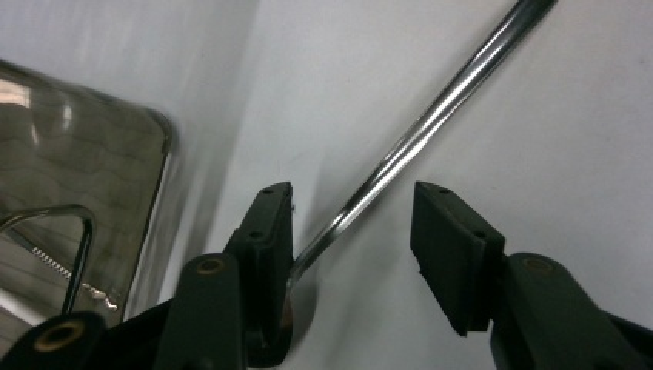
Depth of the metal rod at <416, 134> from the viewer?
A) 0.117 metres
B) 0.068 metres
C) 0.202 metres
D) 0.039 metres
A

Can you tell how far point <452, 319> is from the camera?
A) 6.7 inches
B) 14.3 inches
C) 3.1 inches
C

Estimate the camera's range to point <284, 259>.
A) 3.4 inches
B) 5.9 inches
A

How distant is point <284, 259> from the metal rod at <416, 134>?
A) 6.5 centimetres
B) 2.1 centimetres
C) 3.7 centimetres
A

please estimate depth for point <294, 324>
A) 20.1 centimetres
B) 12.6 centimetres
B

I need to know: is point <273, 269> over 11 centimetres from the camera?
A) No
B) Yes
A

